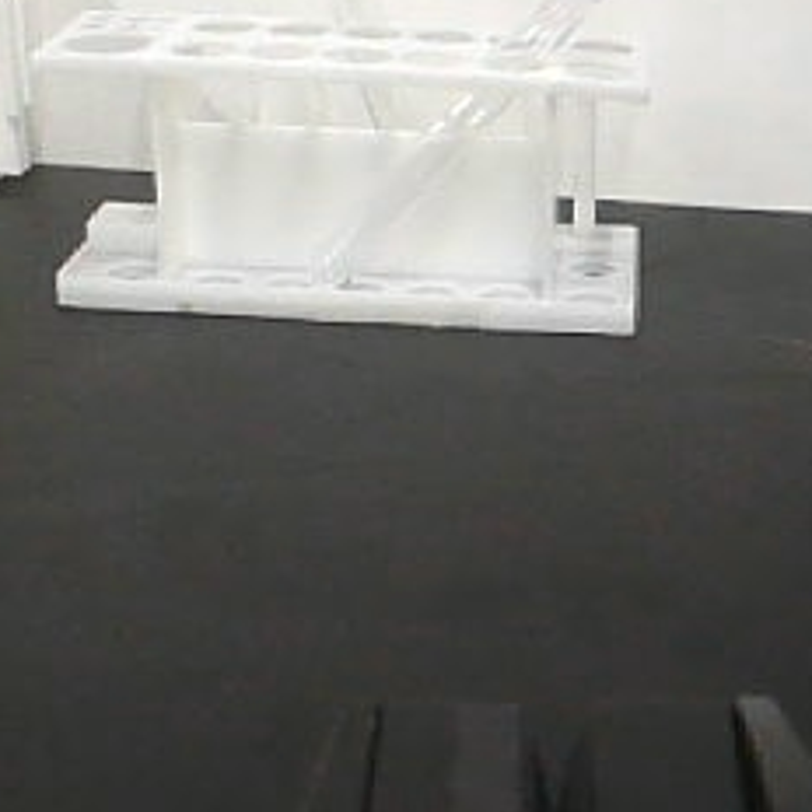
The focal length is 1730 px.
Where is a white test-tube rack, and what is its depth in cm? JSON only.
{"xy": [264, 152], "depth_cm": 64.4}
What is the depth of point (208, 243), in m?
0.659
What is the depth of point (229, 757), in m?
0.408
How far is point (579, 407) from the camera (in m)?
0.583
